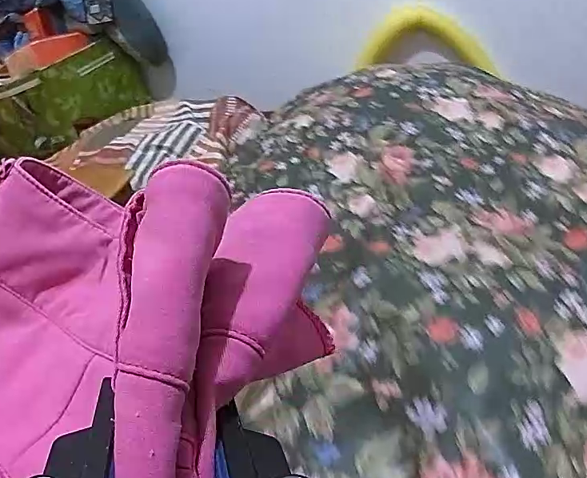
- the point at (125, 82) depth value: 63.5 in.
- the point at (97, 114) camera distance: 59.0 in.
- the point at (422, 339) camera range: 12.6 in.
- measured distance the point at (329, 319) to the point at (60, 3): 58.7 in.
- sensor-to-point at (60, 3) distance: 53.0 in.
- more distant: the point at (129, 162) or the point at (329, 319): The point at (129, 162).
